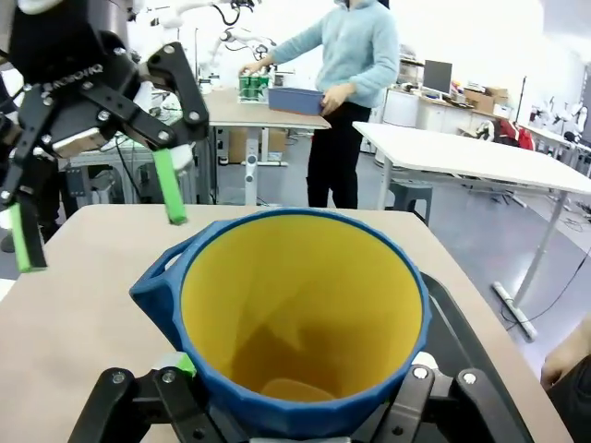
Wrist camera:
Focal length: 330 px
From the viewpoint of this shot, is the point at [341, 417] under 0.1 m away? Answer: yes
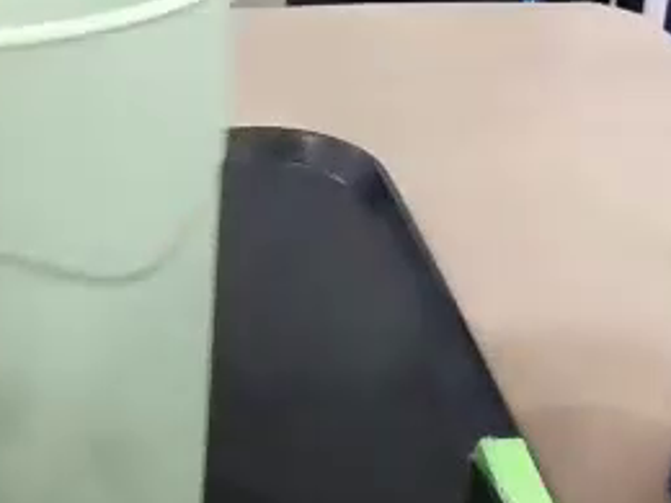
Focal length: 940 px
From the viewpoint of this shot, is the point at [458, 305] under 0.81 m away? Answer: yes
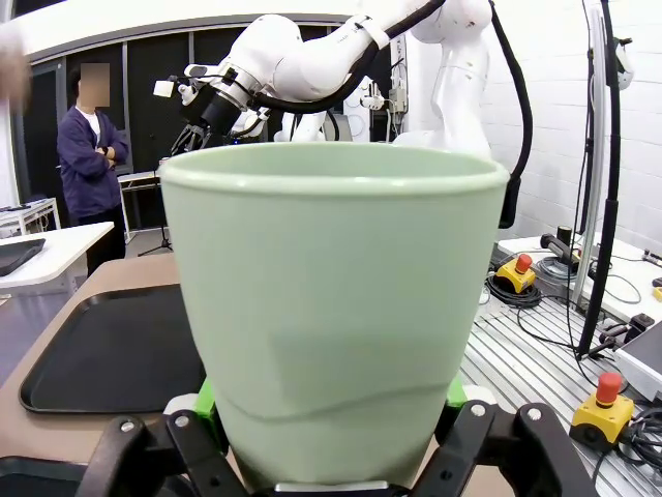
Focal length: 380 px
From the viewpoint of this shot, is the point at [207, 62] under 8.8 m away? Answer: yes
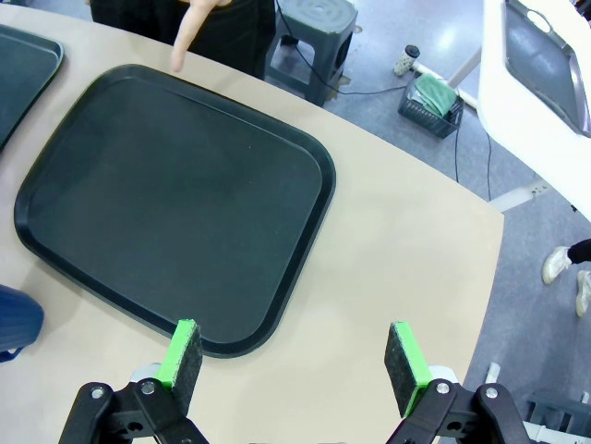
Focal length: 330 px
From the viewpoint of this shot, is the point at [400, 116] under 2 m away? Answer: yes
